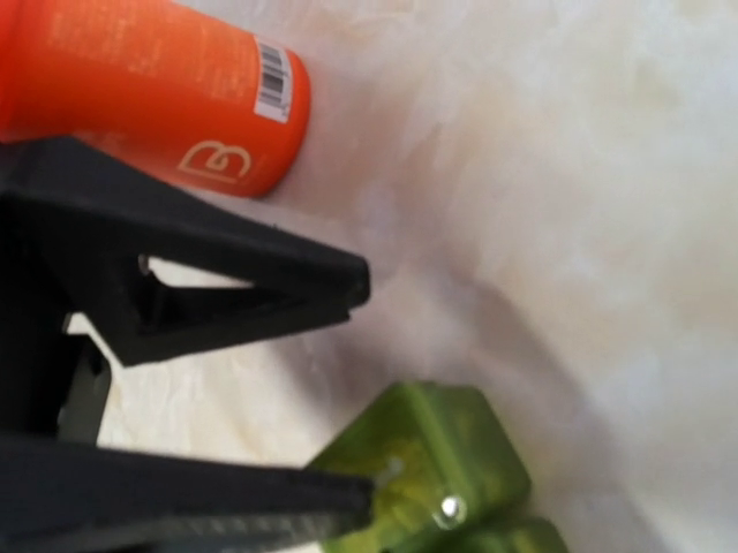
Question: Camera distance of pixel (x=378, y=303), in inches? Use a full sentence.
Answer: The z-distance from the camera to pixel (x=378, y=303) is 5.7 inches.

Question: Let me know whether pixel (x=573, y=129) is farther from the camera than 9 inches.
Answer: No

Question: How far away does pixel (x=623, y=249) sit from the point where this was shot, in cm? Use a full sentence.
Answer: Pixel (x=623, y=249) has a depth from the camera of 10.1 centimetres.

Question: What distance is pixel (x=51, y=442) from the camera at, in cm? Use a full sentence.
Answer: The range from the camera to pixel (x=51, y=442) is 8.1 centimetres.

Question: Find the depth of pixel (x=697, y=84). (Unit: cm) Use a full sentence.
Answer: The distance from the camera to pixel (x=697, y=84) is 9.2 centimetres.

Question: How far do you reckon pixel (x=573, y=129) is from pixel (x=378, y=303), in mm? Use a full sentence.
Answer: The straight-line distance between pixel (x=573, y=129) and pixel (x=378, y=303) is 62 millimetres.

